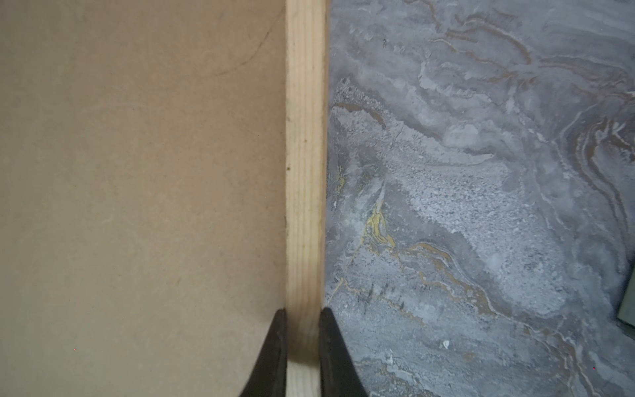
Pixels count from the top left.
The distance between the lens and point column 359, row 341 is 7.0 inches.
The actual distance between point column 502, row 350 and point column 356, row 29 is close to 10.0 inches.
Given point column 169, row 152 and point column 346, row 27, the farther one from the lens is point column 346, row 27.
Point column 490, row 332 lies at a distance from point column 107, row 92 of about 11.4 inches.
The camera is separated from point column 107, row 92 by 4.1 inches.
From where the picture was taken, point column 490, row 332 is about 6.9 inches away.
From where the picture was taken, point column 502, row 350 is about 6.9 inches away.
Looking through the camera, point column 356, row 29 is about 5.9 inches away.
